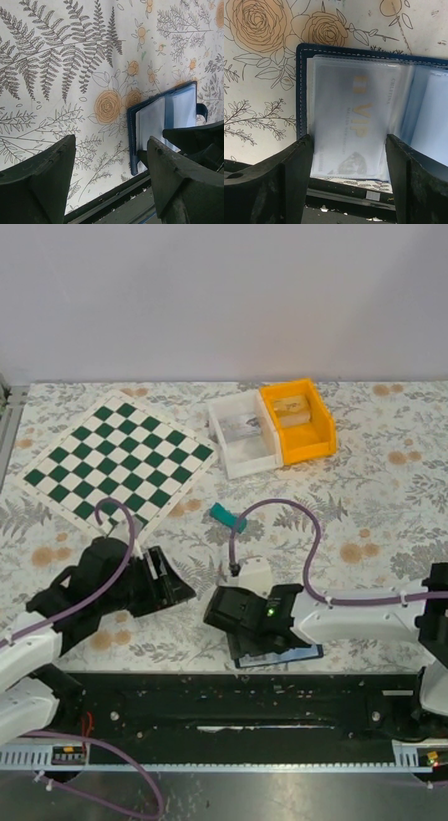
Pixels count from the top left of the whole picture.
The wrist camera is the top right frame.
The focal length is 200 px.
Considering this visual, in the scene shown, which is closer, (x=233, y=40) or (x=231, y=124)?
(x=233, y=40)

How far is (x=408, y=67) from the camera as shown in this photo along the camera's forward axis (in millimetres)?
120

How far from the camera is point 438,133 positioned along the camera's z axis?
13.0cm

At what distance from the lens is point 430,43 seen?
121mm

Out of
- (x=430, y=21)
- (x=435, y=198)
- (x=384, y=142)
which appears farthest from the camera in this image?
(x=384, y=142)

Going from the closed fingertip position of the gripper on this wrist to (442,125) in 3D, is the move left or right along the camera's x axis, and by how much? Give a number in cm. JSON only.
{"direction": "right", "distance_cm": 6.0}

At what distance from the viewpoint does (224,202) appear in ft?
0.17

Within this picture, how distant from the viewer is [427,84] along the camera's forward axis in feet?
0.39

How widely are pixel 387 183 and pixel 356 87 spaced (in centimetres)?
9.1

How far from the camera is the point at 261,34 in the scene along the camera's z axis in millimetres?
130

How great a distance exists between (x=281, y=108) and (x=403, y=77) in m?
0.09

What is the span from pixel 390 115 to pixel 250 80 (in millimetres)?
98

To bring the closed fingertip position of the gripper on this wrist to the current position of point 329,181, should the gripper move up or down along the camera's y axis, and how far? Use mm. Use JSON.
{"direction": "down", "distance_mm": 41}

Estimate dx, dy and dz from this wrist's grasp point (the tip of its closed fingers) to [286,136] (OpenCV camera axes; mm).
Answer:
(-48, -1, 10)

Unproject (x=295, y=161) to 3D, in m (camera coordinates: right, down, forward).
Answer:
(-0.020, 0.025, 0.103)

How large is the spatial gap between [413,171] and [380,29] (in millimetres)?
85

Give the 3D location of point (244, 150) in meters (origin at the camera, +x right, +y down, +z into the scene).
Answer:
(-0.074, 0.031, 0.168)

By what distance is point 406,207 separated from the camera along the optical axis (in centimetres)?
9.1

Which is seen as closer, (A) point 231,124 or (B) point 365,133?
(B) point 365,133

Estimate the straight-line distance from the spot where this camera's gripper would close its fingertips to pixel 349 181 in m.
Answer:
0.05

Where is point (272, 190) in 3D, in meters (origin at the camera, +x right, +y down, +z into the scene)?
(-0.023, 0.029, 0.074)

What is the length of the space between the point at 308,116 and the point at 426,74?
0.261ft

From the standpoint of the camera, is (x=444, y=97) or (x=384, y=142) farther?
(x=384, y=142)

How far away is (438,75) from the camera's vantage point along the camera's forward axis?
116mm

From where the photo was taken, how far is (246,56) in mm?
137

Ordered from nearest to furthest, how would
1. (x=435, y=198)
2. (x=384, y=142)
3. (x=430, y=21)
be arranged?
(x=435, y=198)
(x=430, y=21)
(x=384, y=142)

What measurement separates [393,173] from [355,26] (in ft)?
0.30
